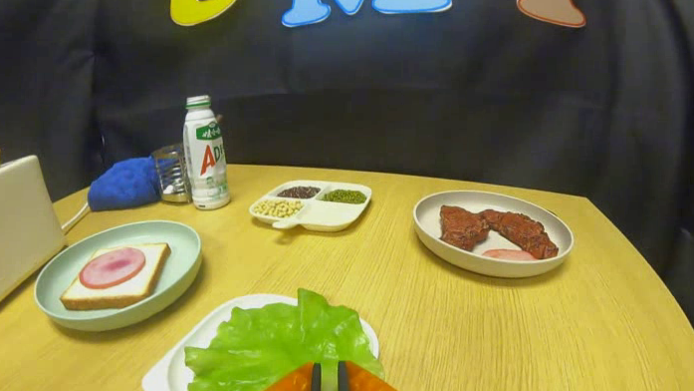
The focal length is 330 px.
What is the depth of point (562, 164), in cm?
50.7
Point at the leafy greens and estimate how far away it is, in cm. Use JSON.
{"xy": [275, 349], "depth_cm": 17.1}
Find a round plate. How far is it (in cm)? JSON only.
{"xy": [483, 267], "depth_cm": 30.4}
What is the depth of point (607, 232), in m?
0.379
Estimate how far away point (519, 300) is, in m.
0.276
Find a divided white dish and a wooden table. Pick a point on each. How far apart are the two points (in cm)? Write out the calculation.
Divided white dish: pixel (335, 214), depth ~ 45.6 cm
Wooden table: pixel (533, 365), depth ~ 19.8 cm
Gap across the image ~ 21.2 cm
Depth gap = 45.6 - 19.8 = 25.8 cm
Total distance = sqrt(gap across the image**2 + depth gap**2) = sqrt(21.2**2 + 25.8**2) = 33.4 cm
